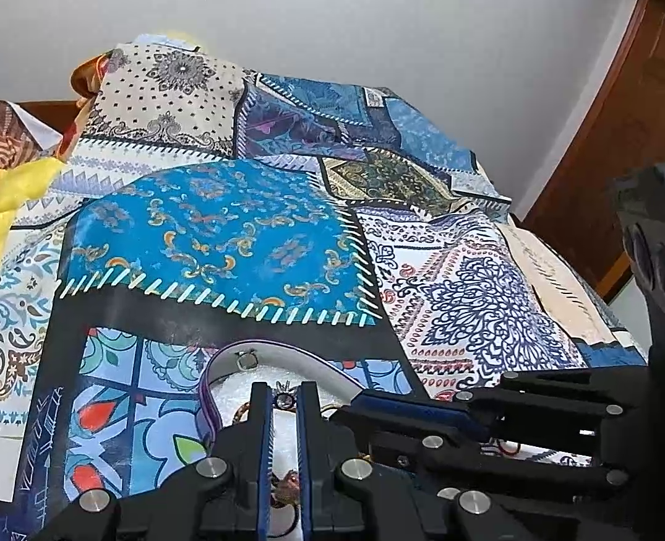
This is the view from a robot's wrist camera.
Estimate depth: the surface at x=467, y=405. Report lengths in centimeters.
approx. 13.3 centimeters
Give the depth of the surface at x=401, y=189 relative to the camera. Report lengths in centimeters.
approx. 50.5 centimeters
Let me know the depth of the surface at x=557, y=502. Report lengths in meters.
approx. 0.075 meters
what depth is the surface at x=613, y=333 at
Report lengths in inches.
approx. 14.7 inches
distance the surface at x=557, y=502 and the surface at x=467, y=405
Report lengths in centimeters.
approx. 6.0 centimeters
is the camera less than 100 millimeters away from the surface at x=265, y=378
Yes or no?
no
